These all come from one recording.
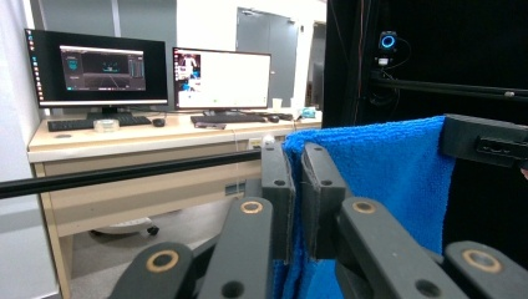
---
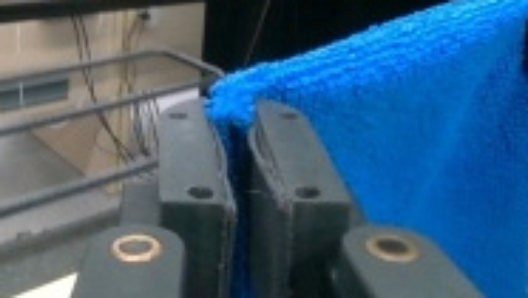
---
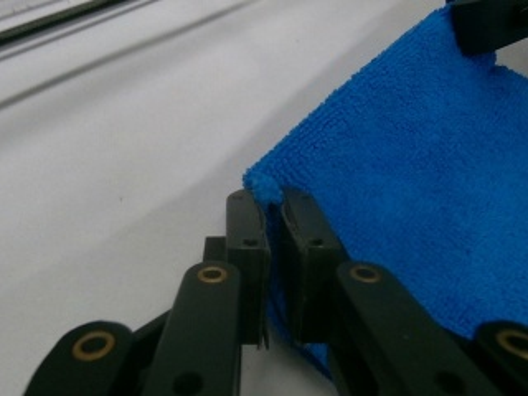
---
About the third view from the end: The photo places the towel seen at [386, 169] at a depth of 15.6 centimeters.
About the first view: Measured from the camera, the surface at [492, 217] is 105.8 centimeters away.
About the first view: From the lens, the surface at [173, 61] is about 149.6 centimeters away.
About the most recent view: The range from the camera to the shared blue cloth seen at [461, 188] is 12.3 centimeters.
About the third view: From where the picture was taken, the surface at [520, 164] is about 13.7 centimeters away.
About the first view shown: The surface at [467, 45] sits 108.0 centimeters from the camera.
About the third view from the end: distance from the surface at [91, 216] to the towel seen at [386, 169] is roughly 135.8 centimeters
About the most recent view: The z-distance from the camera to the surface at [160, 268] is 10.5 centimeters.
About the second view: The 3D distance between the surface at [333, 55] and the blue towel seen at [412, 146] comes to 4.1 centimeters.
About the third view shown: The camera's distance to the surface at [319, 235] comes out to 7.6 centimeters.
